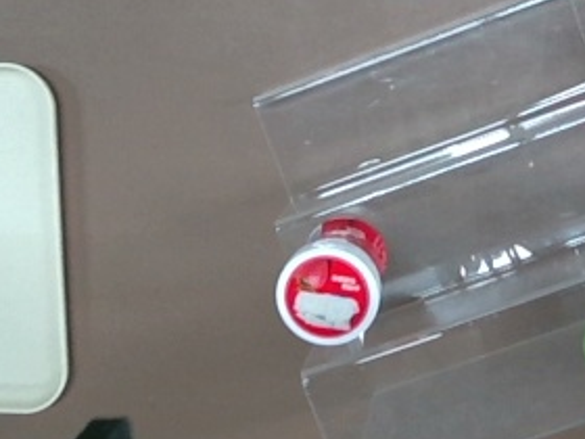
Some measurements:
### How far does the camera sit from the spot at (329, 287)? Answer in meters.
~0.431 m

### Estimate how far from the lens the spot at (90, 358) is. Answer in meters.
~0.657 m

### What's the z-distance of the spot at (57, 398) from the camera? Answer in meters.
~0.668 m

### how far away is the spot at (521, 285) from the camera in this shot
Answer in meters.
~0.573 m

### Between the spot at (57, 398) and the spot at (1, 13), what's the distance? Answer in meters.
~0.283 m

